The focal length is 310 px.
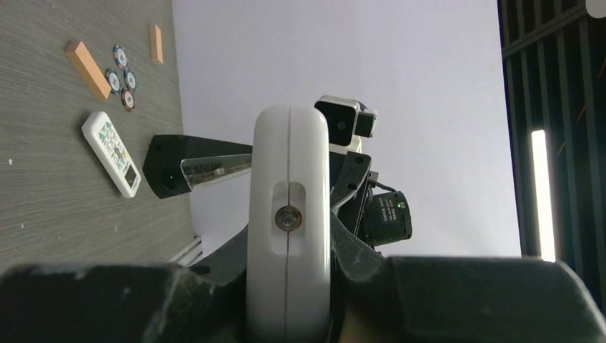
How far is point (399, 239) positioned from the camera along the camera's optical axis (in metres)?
0.341

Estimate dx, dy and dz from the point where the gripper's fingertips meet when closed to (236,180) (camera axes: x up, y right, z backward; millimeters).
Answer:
(-4, -178, -699)

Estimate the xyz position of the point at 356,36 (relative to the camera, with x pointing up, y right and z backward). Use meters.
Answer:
(0.384, 0.150, -0.867)

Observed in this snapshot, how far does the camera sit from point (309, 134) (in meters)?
0.068

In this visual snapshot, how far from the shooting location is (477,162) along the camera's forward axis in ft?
2.923

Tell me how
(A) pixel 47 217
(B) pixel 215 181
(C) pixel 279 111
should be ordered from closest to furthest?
(C) pixel 279 111
(A) pixel 47 217
(B) pixel 215 181

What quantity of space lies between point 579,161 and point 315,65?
2.097 m

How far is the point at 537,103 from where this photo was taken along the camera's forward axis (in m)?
2.265

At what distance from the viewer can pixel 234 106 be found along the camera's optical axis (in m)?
0.849

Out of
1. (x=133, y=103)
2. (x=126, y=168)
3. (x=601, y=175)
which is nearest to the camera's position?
(x=126, y=168)

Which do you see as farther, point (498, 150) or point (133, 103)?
point (498, 150)

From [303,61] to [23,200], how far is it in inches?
27.94

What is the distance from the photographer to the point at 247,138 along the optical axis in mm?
852

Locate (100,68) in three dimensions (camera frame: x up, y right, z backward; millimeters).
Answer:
(153, -298, -450)

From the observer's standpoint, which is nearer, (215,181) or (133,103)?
(133,103)

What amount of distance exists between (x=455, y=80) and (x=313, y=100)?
0.416 metres

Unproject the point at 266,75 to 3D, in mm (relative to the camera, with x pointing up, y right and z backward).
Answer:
(268, -100, -854)

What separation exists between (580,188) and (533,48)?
104.9 centimetres

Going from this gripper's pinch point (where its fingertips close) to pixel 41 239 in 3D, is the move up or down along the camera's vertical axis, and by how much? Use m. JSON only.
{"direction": "down", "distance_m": 0.051}

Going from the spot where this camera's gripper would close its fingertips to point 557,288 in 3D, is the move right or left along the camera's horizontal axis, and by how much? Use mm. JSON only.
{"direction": "right", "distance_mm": 31}

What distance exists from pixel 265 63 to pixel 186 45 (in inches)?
8.71

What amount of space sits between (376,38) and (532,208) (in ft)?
7.428

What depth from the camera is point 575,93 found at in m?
1.991

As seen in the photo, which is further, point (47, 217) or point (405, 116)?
point (405, 116)

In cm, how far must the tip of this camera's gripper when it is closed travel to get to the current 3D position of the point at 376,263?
7.4

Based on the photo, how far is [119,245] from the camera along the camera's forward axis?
1.499ft

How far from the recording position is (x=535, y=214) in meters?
2.335
